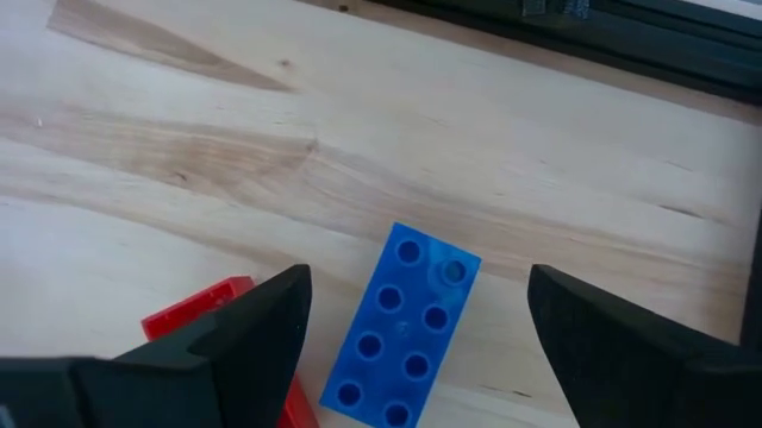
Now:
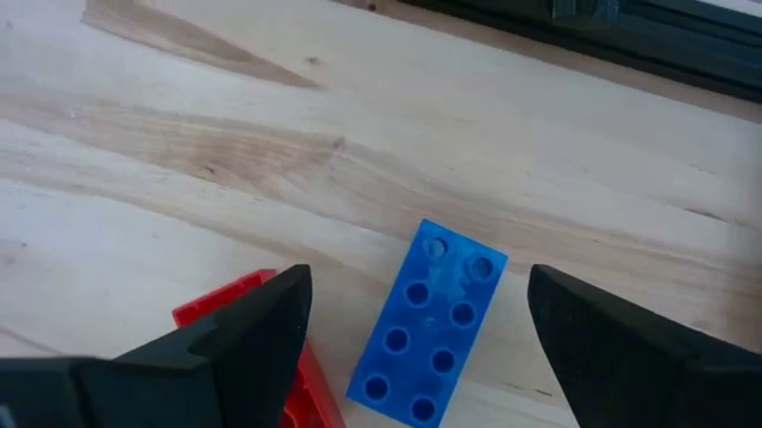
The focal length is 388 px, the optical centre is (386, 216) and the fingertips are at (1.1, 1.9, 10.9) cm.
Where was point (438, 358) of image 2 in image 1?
[411, 363]
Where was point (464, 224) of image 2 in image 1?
[438, 225]
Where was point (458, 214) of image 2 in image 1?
[433, 216]
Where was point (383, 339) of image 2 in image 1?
[356, 345]
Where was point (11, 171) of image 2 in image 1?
out of view
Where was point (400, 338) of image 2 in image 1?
[373, 343]
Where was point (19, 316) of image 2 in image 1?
out of view
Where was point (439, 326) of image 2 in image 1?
[412, 330]
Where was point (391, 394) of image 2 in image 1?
[363, 400]
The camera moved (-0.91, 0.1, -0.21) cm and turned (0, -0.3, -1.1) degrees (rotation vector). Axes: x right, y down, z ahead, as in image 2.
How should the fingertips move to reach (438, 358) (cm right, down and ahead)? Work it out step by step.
Same point in image 1: (411, 363)
Lens distortion: small
With the camera's turn undone = (411, 363) rotated by (0, 0.3, 1.1) degrees = (410, 364)
Parallax in x = 410 - 438 = -28 px
Pixels from centre = 410 - 386 = 24 px
Depth = (focal length * move right - pixels from centre * move ahead) / parallax = (388 * (-0.91) - 24 * (-0.21)) / (-28) = (-353.08 - (-5.04)) / (-28) = -348.04 / (-28) = 12.4 cm
Right of the camera = (x - centre x) * depth / focal length = (438 - 386) * 12.4 / 388 = 1.7 cm
Down from the camera = (y - centre y) * depth / focal length = (358 - 216) * 12.4 / 388 = 4.5 cm
Offset = (right, down, depth) - fingertips = (1.7, 4.5, 12.4) - (1.1, 1.9, 10.9) = (0.6, 2.6, 1.5) cm
Between the fingers? no
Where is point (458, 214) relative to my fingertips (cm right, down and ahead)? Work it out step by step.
Same point in image 1: (433, 216)
Lens distortion: small
With the camera's turn undone = (433, 216) rotated by (0, 0.3, 1.1) degrees = (435, 217)
Parallax in x = 435 - 458 = -23 px
Pixels from centre = 435 - 386 = 49 px
Depth = (focal length * move right - pixels from centre * move ahead) / parallax = (388 * (-0.91) - 49 * (-0.21)) / (-23) = (-353.08 - (-10.29)) / (-23) = -342.79 / (-23) = 14.9 cm
Right of the camera = (x - centre x) * depth / focal length = (458 - 386) * 14.9 / 388 = 2.8 cm
Down from the camera = (y - centre y) * depth / focal length = (214 - 216) * 14.9 / 388 = -0.1 cm
Offset = (right, down, depth) - fingertips = (2.8, -0.1, 14.9) - (1.1, 1.9, 10.9) = (1.7, -2.0, 4.0) cm
Between the fingers? no
